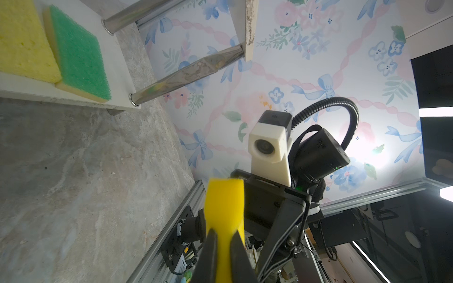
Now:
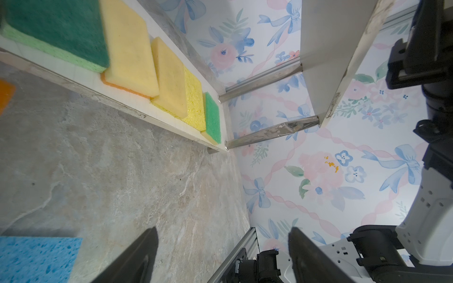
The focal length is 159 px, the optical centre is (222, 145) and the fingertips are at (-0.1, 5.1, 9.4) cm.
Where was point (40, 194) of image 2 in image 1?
out of view
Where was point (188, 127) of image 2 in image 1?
[8, 79]
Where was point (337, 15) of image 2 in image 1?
out of view
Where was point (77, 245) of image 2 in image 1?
out of view
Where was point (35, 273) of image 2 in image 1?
out of view
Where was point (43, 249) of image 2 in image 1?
out of view
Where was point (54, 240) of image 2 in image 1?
out of view
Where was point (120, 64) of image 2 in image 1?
out of view
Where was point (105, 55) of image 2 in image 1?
out of view
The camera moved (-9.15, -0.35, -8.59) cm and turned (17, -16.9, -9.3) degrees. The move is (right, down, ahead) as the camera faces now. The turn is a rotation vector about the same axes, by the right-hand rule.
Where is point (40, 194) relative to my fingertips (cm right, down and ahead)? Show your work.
Match in image 1: out of view, so can't triangulate
Depth ≈ 16.4 cm
Right of the camera ≈ -18.9 cm
Down from the camera ≈ 4.8 cm
From the fingertips = (right, down, depth) - fingertips = (-18.9, 4.8, 16.4) - (-0.1, 5.1, 9.4) = (-18.8, -0.3, 7.0) cm
Between the fingers? no
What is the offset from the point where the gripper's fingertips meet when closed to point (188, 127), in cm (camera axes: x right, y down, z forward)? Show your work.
Match in image 1: (8, 79)
Lens distortion: small
With the camera's turn undone = (8, 79) rotated by (-17, 16.9, 9.3) degrees = (120, 119)
Shift in x = 120 - 188 = -68 px
Pixels from centre = 120 - 222 = -102 px
Depth = (focal length × move right - pixels from centre × move ahead) / shift = (159 × (-9.15) - (-102) × (-8.59)) / (-68) = (-1454.85 - 876.18) / (-68) = -2331.03 / (-68) = 34.3 cm
Right of the camera ≈ -7.4 cm
Down from the camera ≈ -3.5 cm
From the fingertips = (right, down, depth) - fingertips = (-7.4, -3.5, 34.3) - (-0.1, 5.1, 9.4) = (-7.3, -8.6, 24.9) cm
Between the fingers? no
